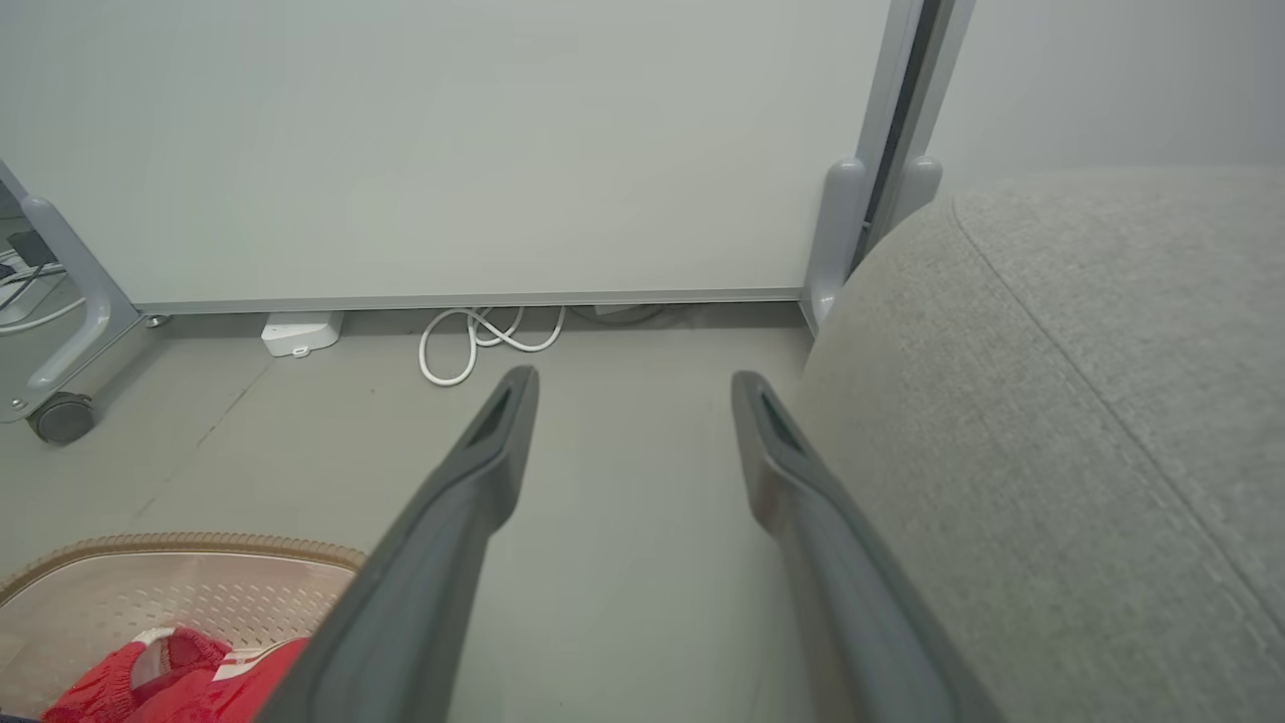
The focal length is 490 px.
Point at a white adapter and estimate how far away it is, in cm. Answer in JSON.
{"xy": [300, 334], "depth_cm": 67.8}
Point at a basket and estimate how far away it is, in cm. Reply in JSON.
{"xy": [202, 546], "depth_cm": 30.9}
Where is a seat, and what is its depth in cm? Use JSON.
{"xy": [1053, 402], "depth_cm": 14.8}
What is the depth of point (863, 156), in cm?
51.0
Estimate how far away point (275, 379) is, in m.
0.651
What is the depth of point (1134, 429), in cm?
12.8
